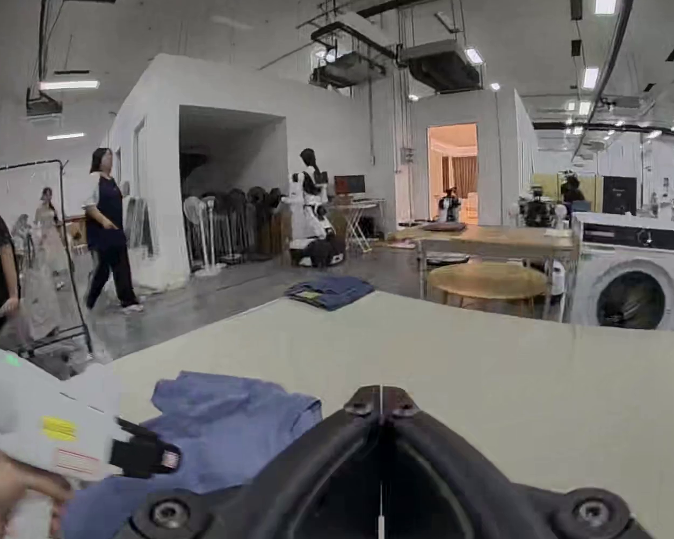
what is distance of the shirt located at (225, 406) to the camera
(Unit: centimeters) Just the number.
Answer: 52.6
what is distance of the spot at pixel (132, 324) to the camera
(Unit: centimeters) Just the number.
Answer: 249.5
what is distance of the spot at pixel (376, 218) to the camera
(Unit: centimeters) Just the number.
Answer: 608.0
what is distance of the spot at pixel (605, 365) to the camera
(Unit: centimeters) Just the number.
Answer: 50.3
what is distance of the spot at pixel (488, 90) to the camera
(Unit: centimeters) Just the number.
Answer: 487.3
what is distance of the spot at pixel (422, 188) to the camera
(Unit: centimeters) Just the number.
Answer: 622.2
